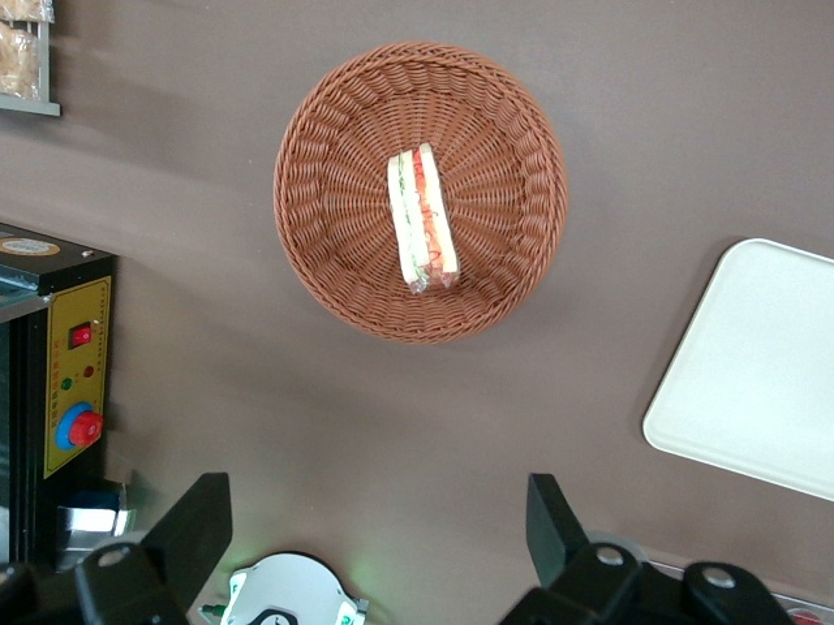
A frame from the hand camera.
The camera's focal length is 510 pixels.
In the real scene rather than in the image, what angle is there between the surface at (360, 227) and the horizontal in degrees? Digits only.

2

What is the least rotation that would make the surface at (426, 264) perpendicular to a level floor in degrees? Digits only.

59

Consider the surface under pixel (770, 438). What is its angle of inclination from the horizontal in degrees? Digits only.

1

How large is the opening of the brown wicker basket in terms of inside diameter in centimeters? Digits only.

27.3

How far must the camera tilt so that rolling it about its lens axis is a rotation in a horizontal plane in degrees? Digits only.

18

